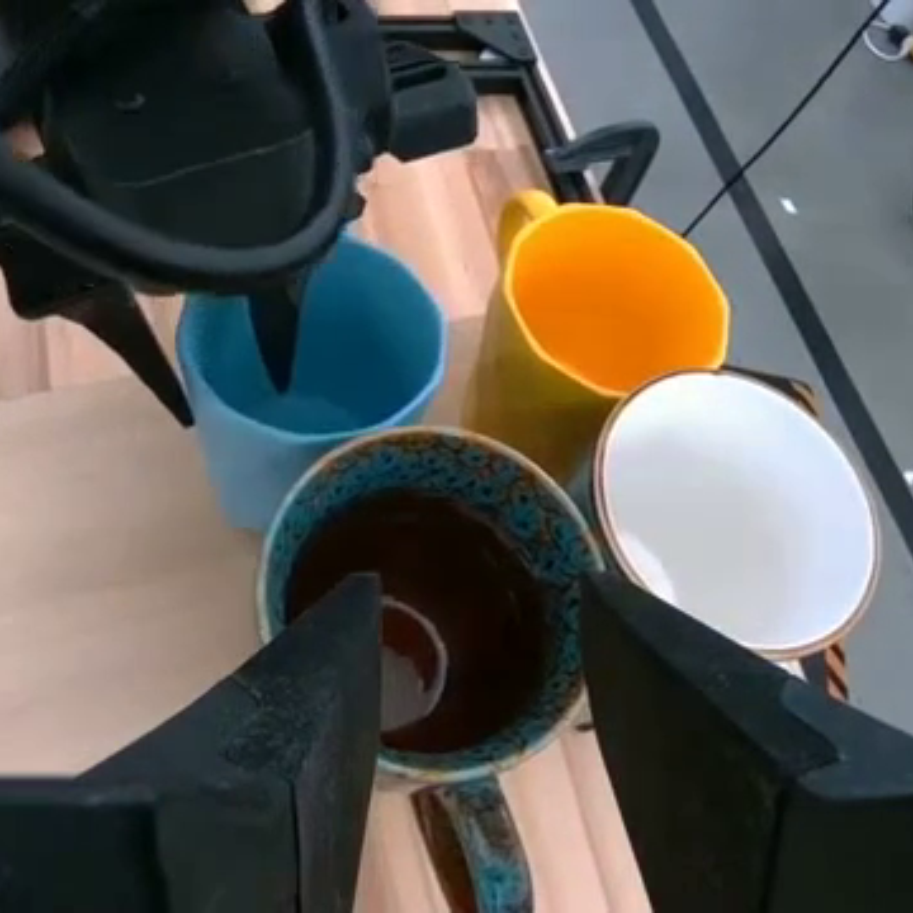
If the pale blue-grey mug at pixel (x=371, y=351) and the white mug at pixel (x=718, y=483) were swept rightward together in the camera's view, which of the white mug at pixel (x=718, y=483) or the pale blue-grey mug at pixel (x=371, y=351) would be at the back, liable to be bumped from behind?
the pale blue-grey mug

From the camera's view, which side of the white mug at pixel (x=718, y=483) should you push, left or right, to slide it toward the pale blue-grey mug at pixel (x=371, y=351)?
right

